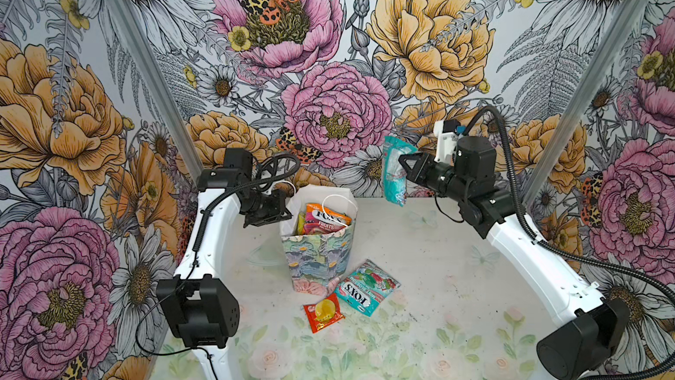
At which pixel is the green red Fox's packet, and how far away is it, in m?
(365, 289), 0.968 m
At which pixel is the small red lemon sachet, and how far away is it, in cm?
(321, 314), 93.9 cm
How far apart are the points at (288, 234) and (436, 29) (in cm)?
64.6
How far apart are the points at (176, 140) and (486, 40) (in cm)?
94.2
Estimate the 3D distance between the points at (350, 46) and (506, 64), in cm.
42.6
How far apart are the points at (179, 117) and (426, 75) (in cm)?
74.3
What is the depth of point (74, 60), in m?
0.664
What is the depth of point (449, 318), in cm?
94.0
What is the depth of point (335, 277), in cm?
94.3
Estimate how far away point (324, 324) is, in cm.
91.7
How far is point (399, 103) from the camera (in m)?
0.992
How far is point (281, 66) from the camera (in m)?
0.903
